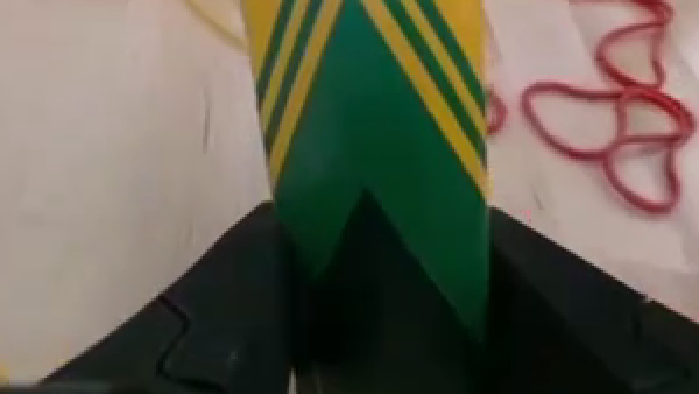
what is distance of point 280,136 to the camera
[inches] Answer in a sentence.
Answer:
Point 280,136 is at a depth of 3.3 inches.
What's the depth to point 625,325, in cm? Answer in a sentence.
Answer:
The camera sees point 625,325 at a depth of 7.2 centimetres.
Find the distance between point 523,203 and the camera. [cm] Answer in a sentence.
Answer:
In camera coordinates, point 523,203 has a depth of 22.9 centimetres.
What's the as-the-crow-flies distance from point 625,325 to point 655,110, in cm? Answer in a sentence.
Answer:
The vector from point 625,325 to point 655,110 has a length of 23.7 centimetres.
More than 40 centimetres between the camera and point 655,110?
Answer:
No.
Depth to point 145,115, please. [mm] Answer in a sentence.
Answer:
The distance from the camera to point 145,115 is 209 millimetres.
